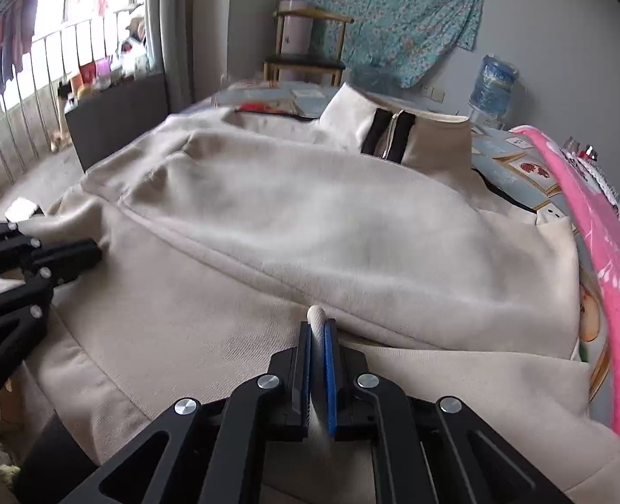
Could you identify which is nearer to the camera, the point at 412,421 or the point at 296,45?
the point at 412,421

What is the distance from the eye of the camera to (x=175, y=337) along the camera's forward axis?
4.42 inches

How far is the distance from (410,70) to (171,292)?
75.27 inches

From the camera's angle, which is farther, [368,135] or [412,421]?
[368,135]

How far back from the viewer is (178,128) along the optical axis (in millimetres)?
259

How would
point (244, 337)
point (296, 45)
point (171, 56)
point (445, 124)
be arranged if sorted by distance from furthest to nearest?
point (296, 45)
point (171, 56)
point (445, 124)
point (244, 337)

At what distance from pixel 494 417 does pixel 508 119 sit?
1972 mm

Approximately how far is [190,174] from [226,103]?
0.264 metres

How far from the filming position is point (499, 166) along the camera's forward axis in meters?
0.339

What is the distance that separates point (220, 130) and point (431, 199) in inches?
8.13

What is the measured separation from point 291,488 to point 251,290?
3.80 inches

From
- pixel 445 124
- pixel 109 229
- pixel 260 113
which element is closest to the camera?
pixel 109 229

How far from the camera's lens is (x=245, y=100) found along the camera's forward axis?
0.394 m

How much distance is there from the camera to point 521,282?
155 millimetres

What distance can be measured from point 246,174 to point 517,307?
22.1 cm

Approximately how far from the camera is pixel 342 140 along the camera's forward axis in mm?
270

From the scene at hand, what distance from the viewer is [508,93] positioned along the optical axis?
3.595 ft

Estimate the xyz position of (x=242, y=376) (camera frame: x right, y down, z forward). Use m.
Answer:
(-0.029, 0.053, 0.104)

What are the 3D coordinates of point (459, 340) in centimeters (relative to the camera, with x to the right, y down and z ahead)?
(7.8, 4.6, 11.9)

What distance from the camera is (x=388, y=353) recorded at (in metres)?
0.118

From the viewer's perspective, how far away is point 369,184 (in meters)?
0.210

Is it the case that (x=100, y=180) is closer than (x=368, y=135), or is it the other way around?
(x=100, y=180)

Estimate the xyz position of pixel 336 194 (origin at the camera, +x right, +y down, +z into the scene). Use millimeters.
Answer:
(20, -43, 198)
